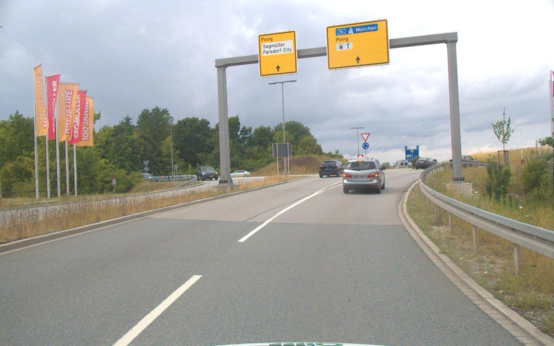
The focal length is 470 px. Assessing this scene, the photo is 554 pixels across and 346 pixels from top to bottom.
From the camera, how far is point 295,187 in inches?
1072

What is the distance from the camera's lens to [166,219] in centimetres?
1313

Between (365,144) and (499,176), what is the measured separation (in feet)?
40.6

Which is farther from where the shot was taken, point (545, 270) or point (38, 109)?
point (38, 109)

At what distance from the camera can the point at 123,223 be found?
12.3 metres

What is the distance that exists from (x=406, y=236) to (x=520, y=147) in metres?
66.2

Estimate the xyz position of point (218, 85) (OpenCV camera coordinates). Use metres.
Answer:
(-3.33, -4.26, 24.52)

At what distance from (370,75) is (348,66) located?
115 centimetres

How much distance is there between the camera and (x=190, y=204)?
667 inches

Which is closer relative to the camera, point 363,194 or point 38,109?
point 363,194

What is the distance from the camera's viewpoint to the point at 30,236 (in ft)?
30.2

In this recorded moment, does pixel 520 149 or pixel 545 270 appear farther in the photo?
pixel 520 149

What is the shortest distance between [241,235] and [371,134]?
104 feet

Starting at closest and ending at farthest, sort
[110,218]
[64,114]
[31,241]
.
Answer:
[31,241] → [110,218] → [64,114]

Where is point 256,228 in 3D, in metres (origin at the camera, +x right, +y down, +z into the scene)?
(-0.61, 1.38, 11.46)

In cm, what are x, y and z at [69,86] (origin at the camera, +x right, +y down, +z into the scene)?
(-1516, -572, 3334)

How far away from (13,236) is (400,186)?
21168 millimetres

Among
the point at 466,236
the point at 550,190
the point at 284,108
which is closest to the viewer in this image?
the point at 466,236

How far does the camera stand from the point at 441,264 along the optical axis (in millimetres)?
7573

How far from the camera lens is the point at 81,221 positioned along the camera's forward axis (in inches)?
450

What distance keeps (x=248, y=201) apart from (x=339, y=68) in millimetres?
8297

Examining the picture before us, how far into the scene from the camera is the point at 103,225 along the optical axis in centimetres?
1141

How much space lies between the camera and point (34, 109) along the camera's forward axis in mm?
28363
